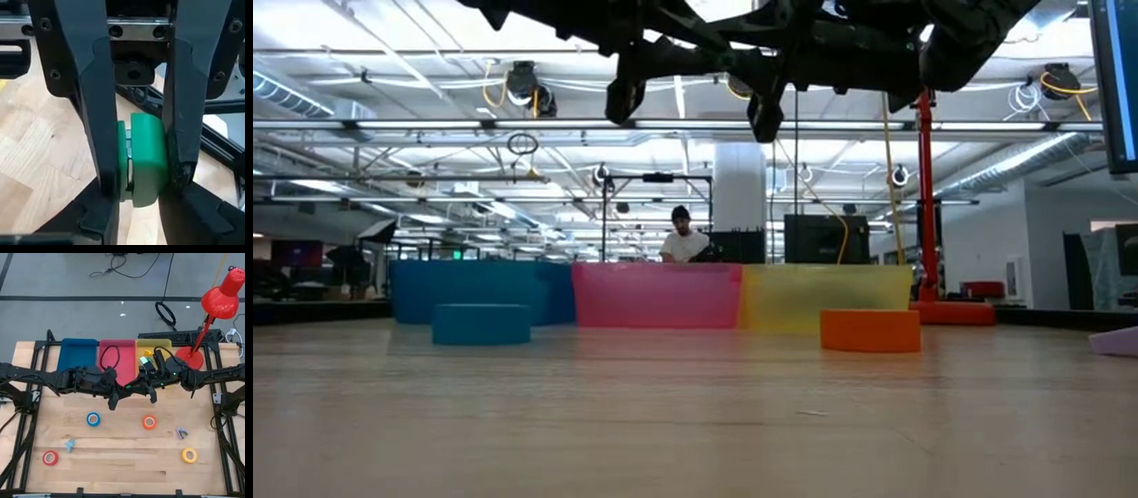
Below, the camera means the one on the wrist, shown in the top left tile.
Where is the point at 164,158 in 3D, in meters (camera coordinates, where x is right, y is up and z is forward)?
(0.014, -0.012, 0.092)

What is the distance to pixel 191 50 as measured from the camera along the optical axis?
10.0cm

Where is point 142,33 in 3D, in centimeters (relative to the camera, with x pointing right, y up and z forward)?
(0.9, 4.2, 13.4)

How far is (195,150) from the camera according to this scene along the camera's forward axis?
90 millimetres

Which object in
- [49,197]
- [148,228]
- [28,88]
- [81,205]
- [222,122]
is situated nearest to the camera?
[81,205]

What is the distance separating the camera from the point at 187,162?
0.291 ft

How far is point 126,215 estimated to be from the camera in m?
0.393

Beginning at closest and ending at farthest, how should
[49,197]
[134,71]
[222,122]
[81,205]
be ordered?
1. [81,205]
2. [134,71]
3. [49,197]
4. [222,122]

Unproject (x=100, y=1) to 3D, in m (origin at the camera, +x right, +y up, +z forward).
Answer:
(-0.008, 0.044, 0.103)

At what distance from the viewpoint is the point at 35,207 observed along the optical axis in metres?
0.327

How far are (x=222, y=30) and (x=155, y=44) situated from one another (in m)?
0.037

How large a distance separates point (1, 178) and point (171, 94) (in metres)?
0.289

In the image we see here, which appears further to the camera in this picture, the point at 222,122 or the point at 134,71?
the point at 222,122

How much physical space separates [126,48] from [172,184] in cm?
8.2

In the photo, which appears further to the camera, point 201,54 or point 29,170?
point 29,170

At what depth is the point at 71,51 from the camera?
0.318 feet

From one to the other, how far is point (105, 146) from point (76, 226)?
2.8cm

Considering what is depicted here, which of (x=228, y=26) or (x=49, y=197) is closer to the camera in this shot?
(x=228, y=26)

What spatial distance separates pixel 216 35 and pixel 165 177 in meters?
0.056

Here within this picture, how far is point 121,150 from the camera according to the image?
91 mm

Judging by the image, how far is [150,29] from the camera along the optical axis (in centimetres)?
13.2

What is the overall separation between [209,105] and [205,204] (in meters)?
0.505

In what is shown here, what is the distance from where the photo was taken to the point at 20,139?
1.224 ft
